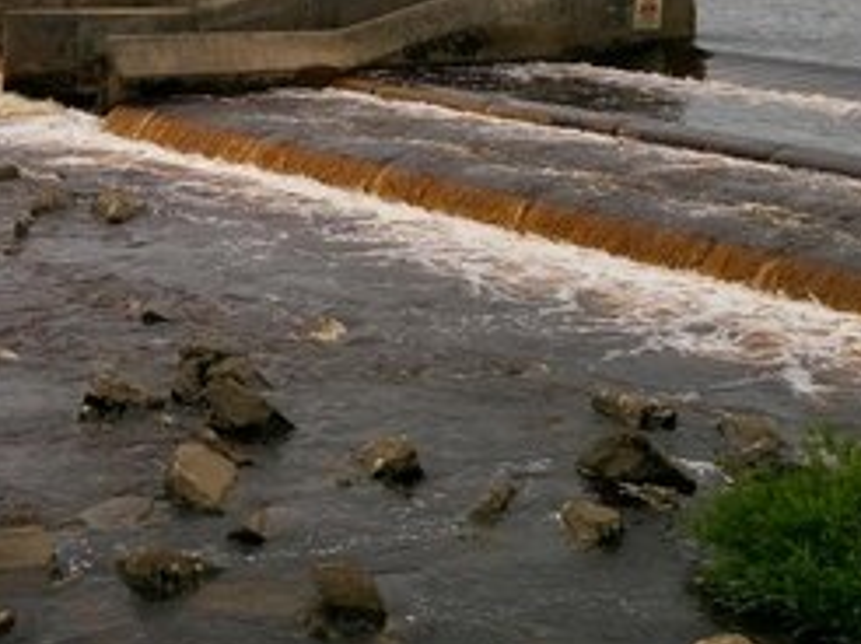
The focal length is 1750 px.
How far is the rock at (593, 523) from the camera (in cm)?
957.8
